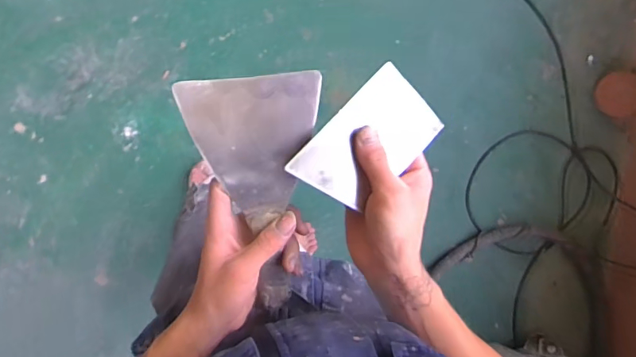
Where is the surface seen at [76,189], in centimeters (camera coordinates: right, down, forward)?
(-73.7, 3.3, 141.8)

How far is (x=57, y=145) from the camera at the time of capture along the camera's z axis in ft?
4.639

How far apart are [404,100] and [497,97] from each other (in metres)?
1.244

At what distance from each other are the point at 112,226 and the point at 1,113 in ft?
1.570

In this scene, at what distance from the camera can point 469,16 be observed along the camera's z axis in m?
1.512

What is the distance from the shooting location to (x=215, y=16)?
146.0cm

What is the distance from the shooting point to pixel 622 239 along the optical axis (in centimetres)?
145.2

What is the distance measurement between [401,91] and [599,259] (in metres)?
1.419

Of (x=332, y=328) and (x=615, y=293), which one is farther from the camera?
(x=615, y=293)

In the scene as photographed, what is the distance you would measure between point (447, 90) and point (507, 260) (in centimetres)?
58.0

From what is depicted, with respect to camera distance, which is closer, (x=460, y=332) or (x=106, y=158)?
(x=460, y=332)

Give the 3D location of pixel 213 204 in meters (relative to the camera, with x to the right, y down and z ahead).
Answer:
(-0.091, 0.022, 0.403)

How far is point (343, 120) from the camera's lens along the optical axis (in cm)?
38.7

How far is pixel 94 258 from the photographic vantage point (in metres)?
1.406

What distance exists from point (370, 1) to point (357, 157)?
126.4 cm

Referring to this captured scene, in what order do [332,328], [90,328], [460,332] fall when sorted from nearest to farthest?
1. [332,328]
2. [460,332]
3. [90,328]

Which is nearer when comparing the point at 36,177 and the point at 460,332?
the point at 460,332

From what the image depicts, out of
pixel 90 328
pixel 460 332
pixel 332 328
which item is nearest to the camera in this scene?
pixel 332 328

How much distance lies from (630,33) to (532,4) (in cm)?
32.0

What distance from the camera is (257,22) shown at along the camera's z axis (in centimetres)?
146.7

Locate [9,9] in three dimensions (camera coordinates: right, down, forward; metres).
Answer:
(-0.926, -0.507, 1.392)

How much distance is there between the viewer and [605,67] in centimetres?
149.9

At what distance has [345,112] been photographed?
15.33 inches
